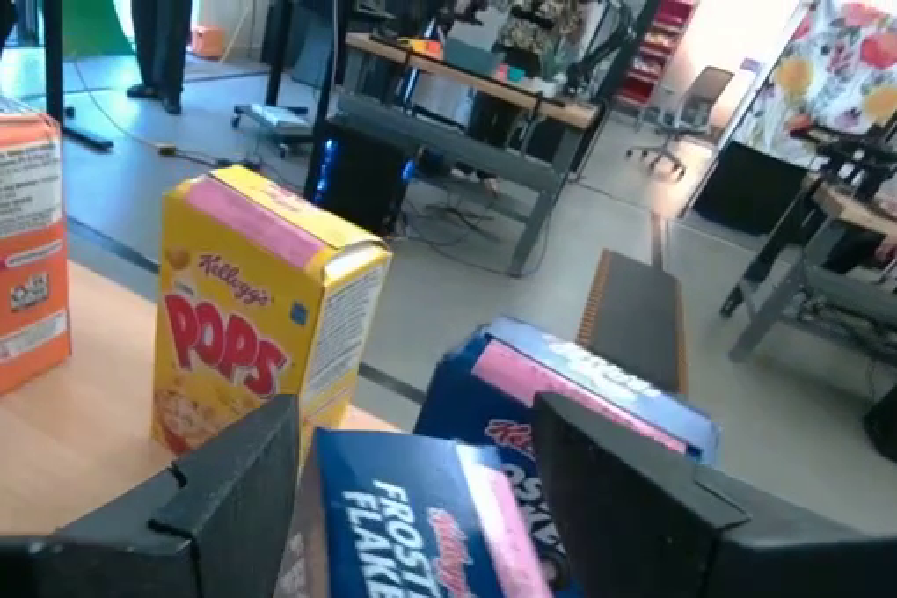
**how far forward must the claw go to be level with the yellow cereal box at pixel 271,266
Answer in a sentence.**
Only counting the approach direction, the yellow cereal box at pixel 271,266 is forward of the fingertip plane by 8.1 cm.

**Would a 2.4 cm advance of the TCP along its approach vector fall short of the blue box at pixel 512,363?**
yes

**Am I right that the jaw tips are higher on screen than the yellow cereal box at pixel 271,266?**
No.

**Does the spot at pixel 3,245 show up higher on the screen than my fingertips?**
Yes.

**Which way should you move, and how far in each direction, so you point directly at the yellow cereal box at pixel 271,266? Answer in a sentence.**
To aim the arm at the yellow cereal box at pixel 271,266, jog it 4.2 cm to the left and 0.7 cm up.

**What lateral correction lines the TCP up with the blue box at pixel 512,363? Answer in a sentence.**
The side-to-side move that centers the gripper on the blue box at pixel 512,363 is 2.7 cm to the right.

